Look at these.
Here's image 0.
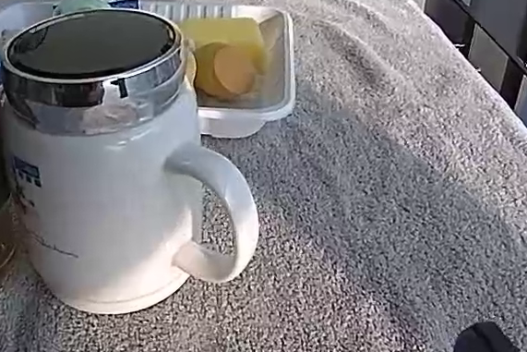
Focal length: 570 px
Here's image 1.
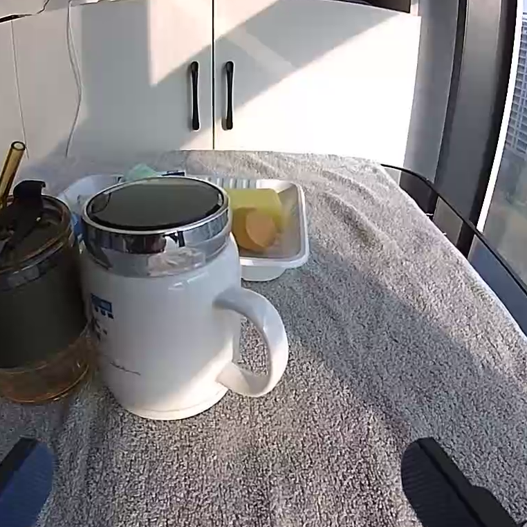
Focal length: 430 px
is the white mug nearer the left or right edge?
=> left
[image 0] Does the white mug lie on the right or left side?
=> left
